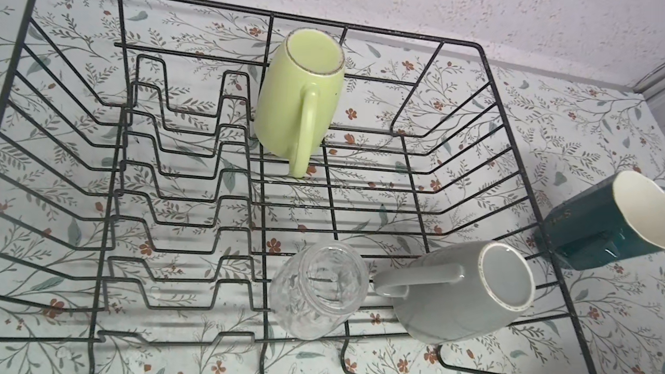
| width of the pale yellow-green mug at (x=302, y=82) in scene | 7.6 cm |
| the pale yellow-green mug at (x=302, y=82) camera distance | 31.1 cm |
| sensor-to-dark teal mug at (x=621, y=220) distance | 35.2 cm |
